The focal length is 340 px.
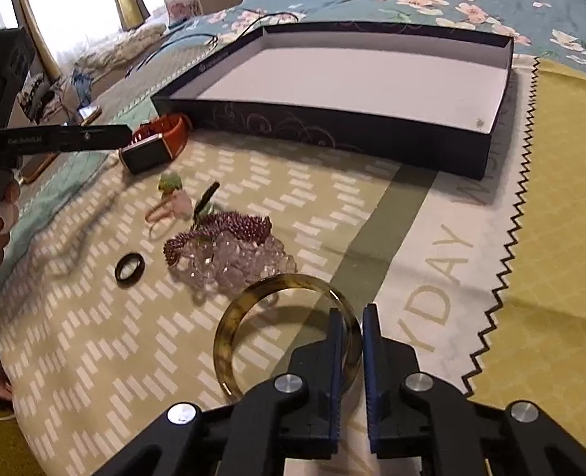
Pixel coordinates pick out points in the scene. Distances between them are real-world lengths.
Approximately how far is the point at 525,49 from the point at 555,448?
2.073 feet

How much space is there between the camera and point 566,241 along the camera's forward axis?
129mm

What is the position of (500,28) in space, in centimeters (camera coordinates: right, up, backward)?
(39.4, 42.4, -49.2)

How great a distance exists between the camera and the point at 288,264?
166mm

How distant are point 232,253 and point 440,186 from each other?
0.117m

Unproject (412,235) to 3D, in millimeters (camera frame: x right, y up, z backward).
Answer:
(58, 1, -159)

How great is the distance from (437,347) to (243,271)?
93 millimetres

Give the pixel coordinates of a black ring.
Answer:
[129, 268]

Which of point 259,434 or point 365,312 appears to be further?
point 365,312

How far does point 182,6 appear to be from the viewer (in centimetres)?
210.3

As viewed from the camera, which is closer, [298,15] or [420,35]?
[420,35]

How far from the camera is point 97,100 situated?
1.569 feet

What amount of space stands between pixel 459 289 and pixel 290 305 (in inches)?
2.98

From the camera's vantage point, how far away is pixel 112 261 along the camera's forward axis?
0.207 meters

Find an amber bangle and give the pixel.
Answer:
(257, 306)

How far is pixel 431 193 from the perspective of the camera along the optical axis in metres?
0.173

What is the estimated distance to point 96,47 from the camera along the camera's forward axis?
1.843m

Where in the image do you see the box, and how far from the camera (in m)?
(324, 127), 0.207 m

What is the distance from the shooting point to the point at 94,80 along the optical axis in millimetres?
1761

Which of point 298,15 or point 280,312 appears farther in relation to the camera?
point 298,15
